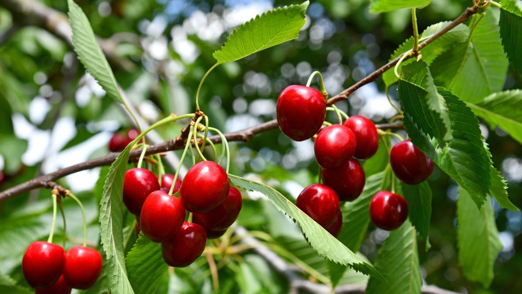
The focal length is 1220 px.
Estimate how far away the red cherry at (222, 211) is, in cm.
58.1
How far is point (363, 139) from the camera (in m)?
0.612
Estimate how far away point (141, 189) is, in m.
0.597
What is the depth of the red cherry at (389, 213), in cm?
62.5
